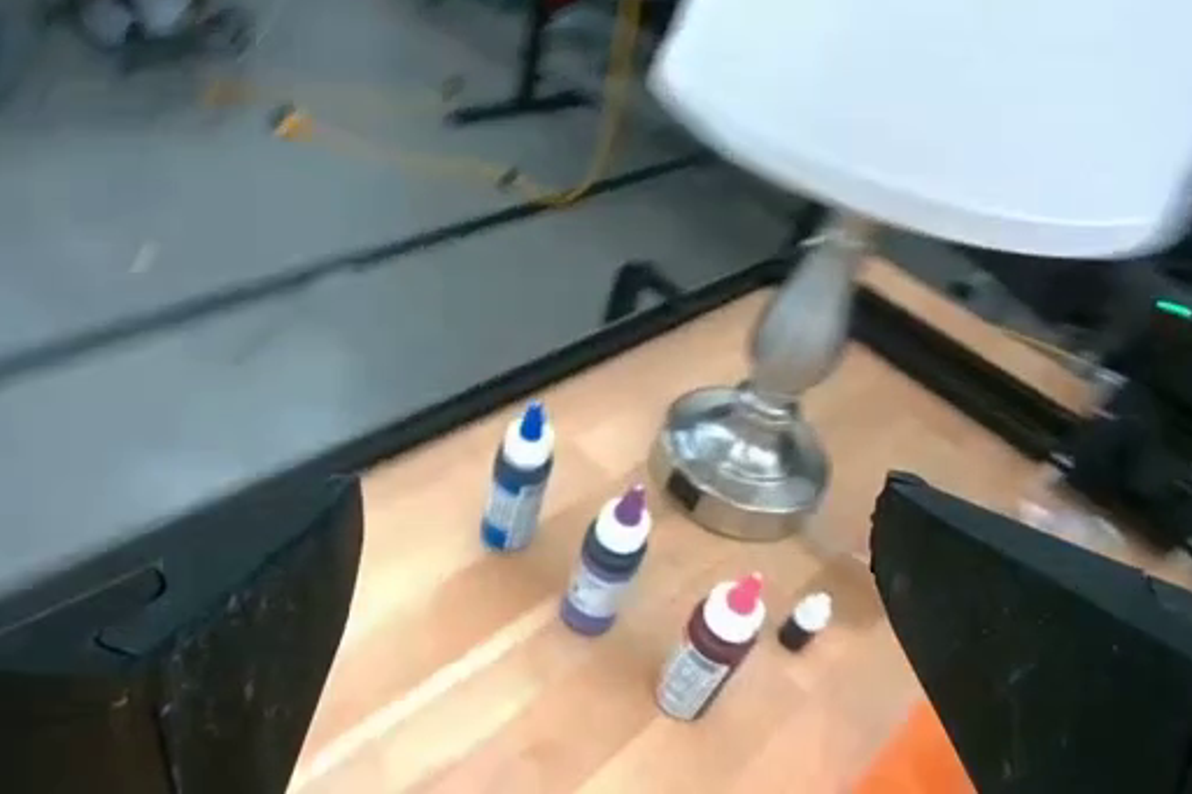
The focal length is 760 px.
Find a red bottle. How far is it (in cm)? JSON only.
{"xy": [727, 622], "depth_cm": 36.8}
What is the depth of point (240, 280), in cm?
166.3
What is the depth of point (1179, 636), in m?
0.06
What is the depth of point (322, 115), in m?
2.34
